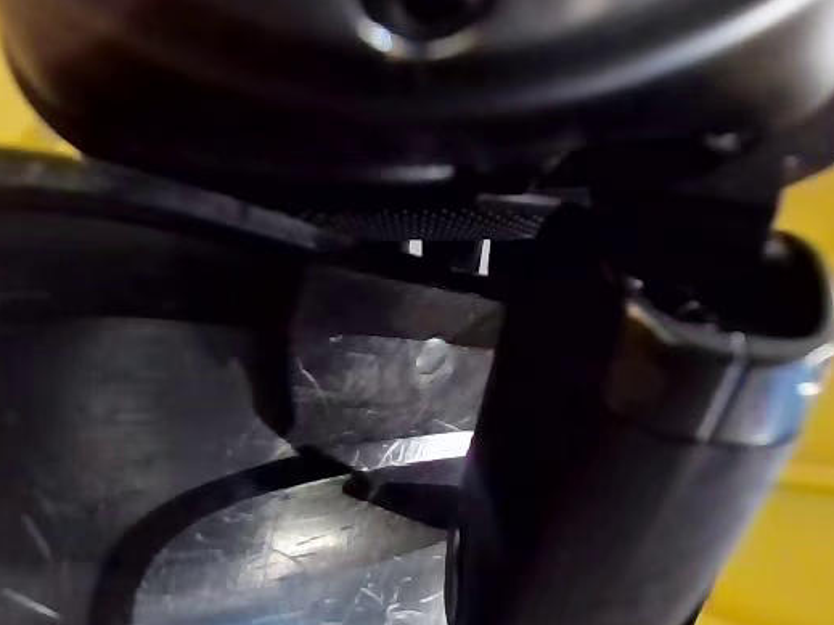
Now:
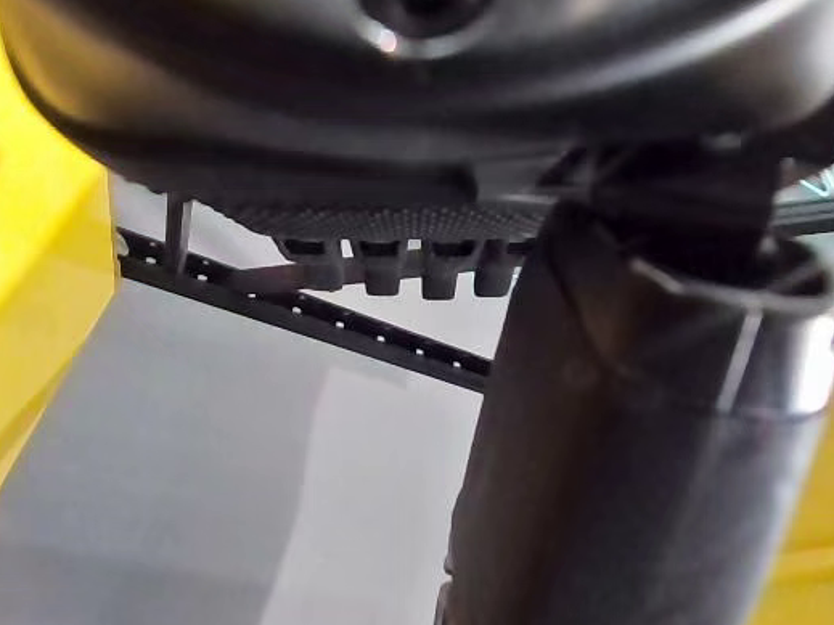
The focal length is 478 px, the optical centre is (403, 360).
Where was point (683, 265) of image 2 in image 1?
on the gripper
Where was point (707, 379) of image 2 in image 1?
on the gripper
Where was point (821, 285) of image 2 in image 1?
on the gripper
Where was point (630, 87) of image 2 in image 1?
on the gripper
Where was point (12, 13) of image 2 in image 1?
on the gripper
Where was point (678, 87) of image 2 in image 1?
on the gripper
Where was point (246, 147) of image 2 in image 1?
on the gripper
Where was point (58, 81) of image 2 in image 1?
on the gripper
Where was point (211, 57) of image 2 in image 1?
on the gripper
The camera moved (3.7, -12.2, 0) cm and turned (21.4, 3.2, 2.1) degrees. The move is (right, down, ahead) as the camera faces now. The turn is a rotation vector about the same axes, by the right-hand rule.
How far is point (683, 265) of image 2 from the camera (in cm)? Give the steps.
In image 1: it moves with the camera, so can't triangulate
Estimated depth ≈ 4.8 cm
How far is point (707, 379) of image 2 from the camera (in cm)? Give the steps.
In image 1: it moves with the camera, so can't triangulate
Estimated depth ≈ 4.6 cm
